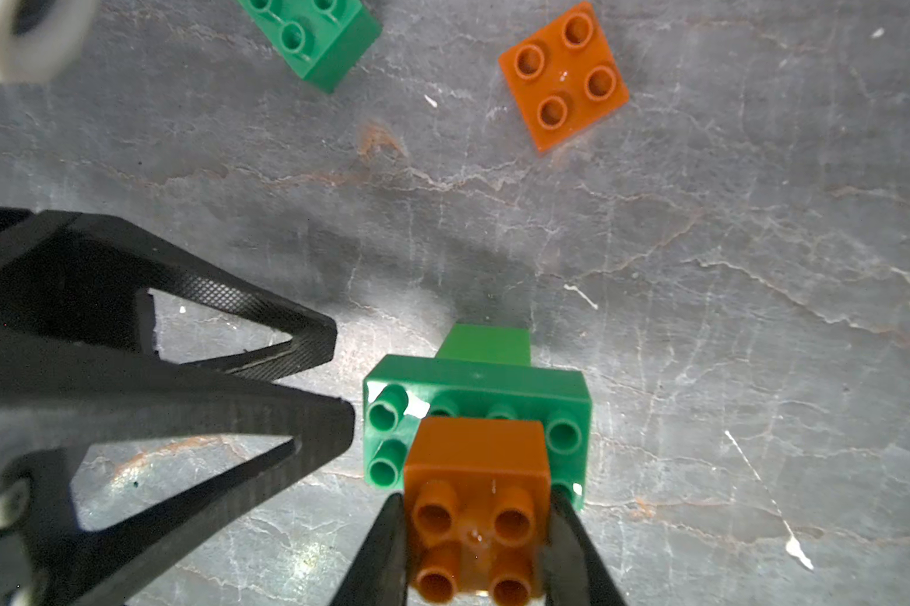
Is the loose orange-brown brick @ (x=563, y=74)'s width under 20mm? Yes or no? No
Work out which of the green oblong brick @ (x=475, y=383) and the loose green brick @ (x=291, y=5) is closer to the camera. The green oblong brick
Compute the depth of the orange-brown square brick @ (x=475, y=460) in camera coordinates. 86mm
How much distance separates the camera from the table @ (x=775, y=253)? 143mm
